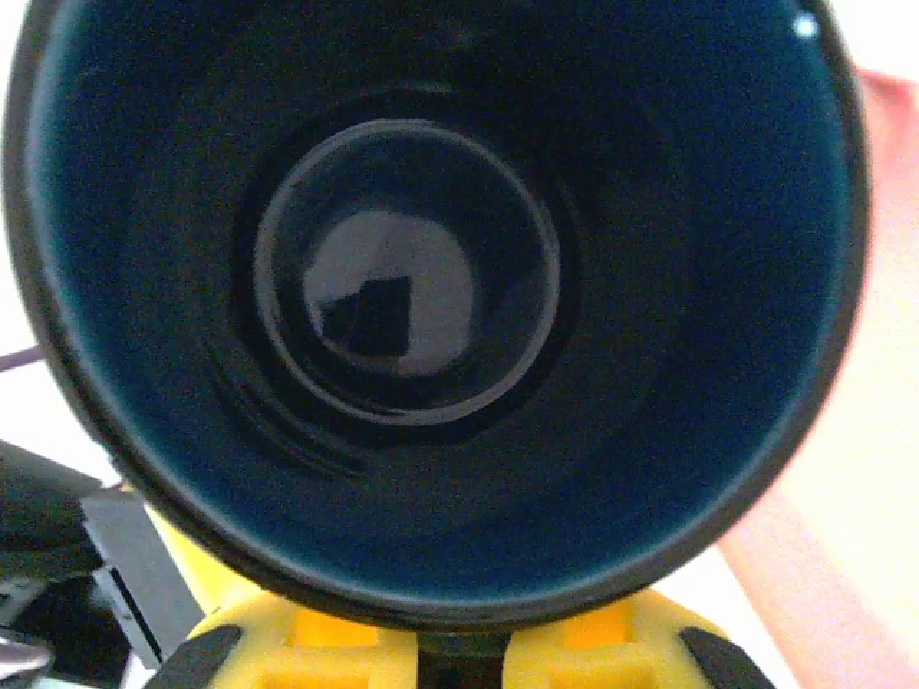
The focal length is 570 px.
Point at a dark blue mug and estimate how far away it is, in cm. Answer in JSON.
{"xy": [448, 302], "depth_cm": 13.0}
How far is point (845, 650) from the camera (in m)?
0.282
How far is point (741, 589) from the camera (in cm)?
34.1
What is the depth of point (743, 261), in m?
0.077
